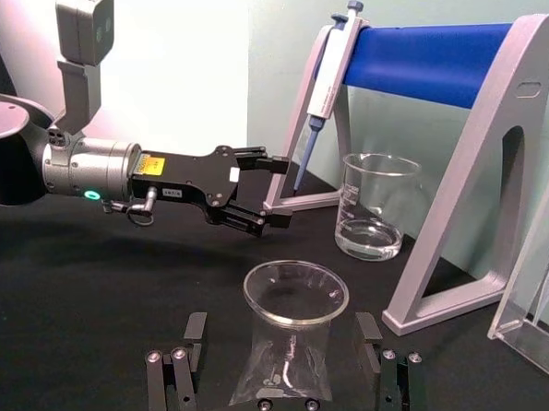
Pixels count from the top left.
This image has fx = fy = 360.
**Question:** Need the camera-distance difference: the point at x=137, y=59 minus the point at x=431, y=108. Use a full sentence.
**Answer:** The depth offset of the point at x=137, y=59 relative to the point at x=431, y=108 is 45.2 cm.

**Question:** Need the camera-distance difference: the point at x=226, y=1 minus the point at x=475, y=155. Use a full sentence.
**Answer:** The depth offset of the point at x=226, y=1 relative to the point at x=475, y=155 is 63.6 cm.

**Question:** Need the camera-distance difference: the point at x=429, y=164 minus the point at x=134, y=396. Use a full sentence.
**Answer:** The depth offset of the point at x=429, y=164 relative to the point at x=134, y=396 is 22.2 cm.

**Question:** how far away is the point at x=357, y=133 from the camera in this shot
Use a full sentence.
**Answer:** In this image, the depth of the point at x=357, y=133 is roughly 61.0 cm.

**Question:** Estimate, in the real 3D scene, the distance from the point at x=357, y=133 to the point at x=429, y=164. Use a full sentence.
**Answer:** The direct distance between the point at x=357, y=133 and the point at x=429, y=164 works out to 15.7 cm.

